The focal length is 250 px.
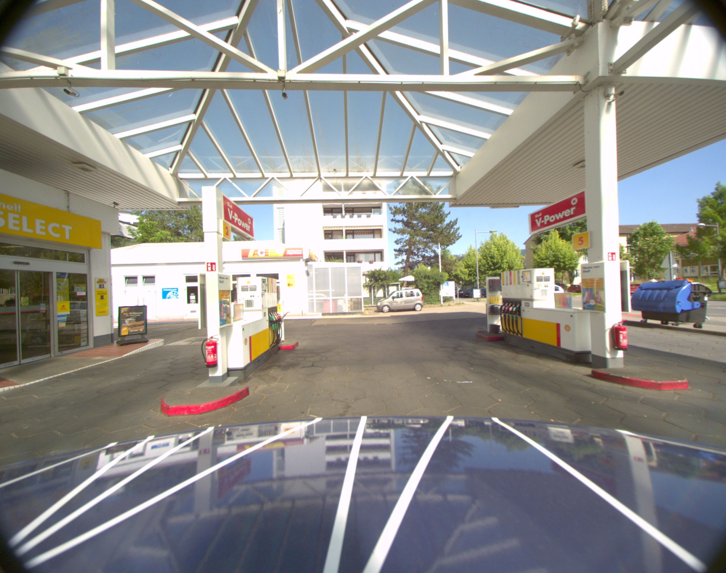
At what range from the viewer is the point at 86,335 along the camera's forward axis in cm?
710

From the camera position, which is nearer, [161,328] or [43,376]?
[43,376]

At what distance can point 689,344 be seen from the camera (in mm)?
6642

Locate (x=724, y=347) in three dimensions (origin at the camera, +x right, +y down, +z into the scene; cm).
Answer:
(894, 143, 634)

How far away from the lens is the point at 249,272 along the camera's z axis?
52.5 ft

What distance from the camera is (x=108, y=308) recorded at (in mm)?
7773

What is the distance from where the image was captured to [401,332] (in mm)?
10354

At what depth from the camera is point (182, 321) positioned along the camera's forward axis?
51.5 feet

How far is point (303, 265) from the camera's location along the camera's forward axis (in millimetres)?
16100

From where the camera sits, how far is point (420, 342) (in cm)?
818

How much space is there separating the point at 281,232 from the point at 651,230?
65370mm

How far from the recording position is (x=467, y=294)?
36558mm

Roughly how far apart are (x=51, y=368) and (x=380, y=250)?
25.4 m

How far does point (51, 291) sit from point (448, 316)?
50.0ft

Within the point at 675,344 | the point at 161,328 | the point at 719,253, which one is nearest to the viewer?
the point at 675,344

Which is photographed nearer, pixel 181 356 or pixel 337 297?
pixel 181 356

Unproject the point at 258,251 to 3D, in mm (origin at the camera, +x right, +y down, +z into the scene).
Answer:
(-6540, -2329, 15754)

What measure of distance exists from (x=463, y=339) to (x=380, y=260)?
2284cm

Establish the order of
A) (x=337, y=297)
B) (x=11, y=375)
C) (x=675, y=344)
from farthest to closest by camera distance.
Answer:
1. (x=337, y=297)
2. (x=675, y=344)
3. (x=11, y=375)

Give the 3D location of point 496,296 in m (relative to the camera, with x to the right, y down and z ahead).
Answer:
(4.09, 0.22, 7.92)

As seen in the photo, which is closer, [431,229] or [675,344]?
[675,344]

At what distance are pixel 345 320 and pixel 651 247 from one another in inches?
2482

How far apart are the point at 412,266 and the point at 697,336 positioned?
28101 millimetres
